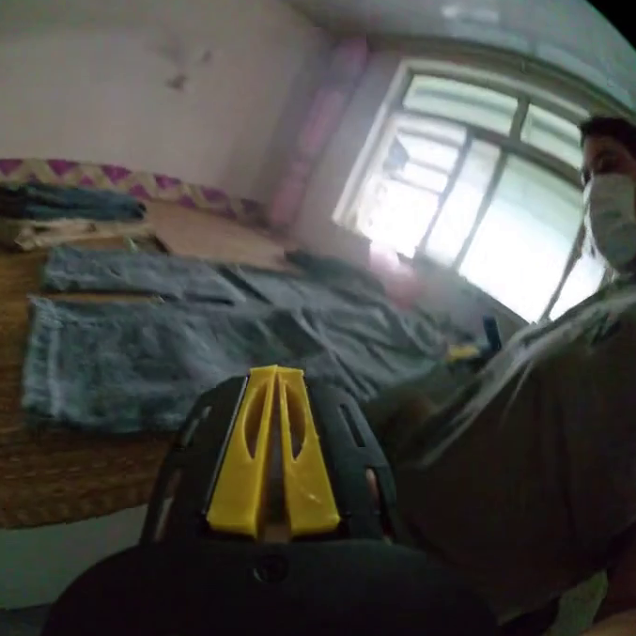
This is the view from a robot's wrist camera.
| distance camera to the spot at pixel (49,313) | 17.3 centimeters |
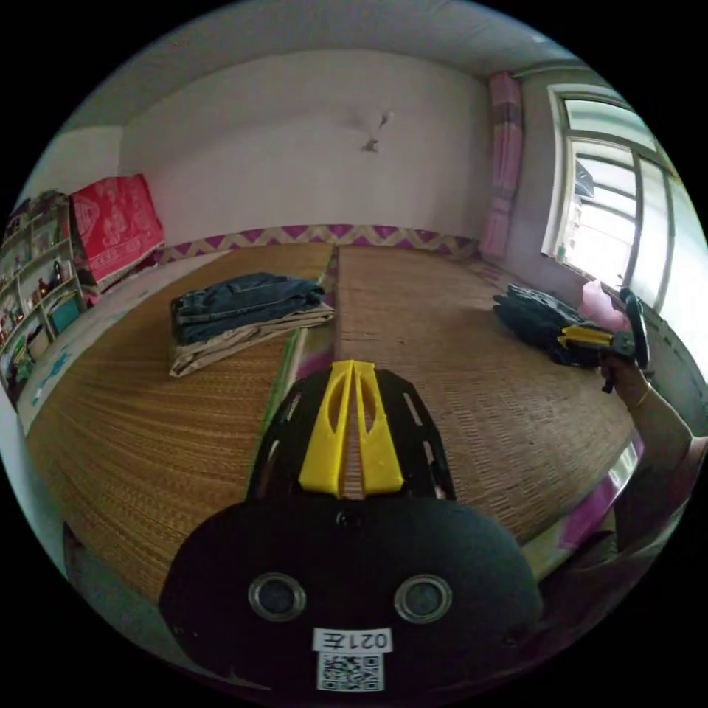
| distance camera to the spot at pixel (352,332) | 51.1 centimeters |
